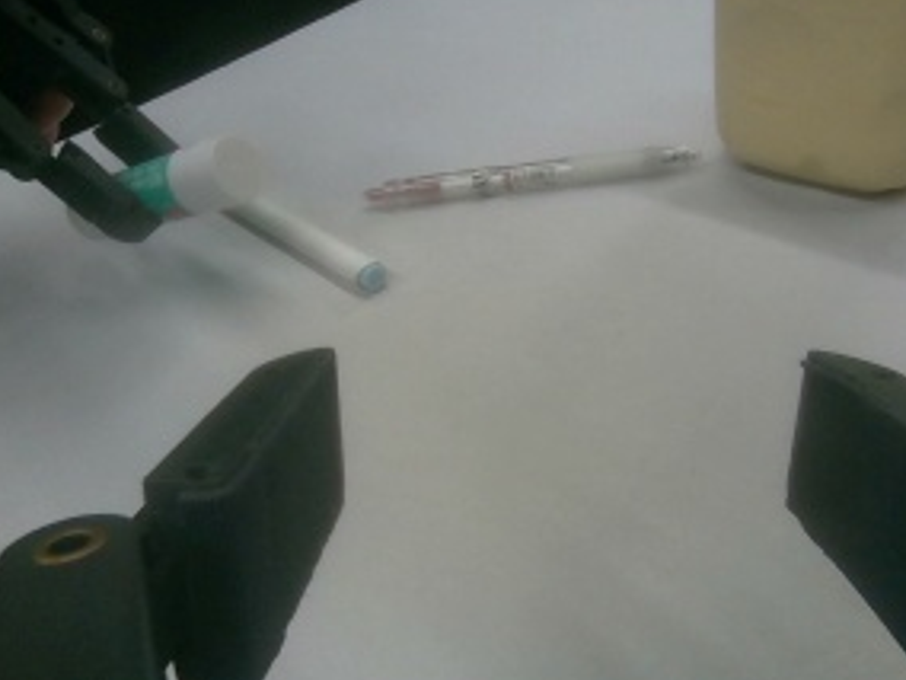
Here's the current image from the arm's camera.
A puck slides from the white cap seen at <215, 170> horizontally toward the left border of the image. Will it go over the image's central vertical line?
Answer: No
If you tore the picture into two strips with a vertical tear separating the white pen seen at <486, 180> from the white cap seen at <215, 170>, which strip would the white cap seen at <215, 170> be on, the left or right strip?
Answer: Left
